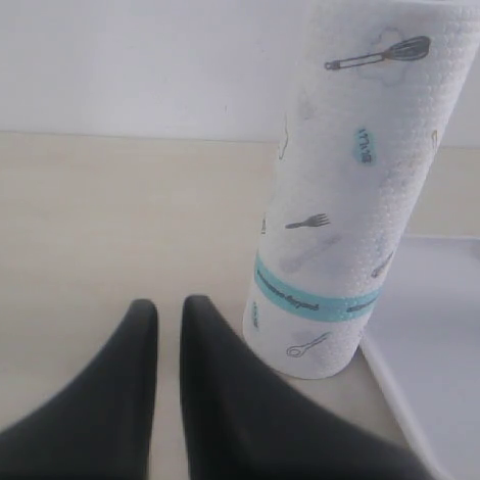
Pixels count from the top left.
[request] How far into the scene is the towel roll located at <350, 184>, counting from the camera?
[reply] approx. 259 millimeters
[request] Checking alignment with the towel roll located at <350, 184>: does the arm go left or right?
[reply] right
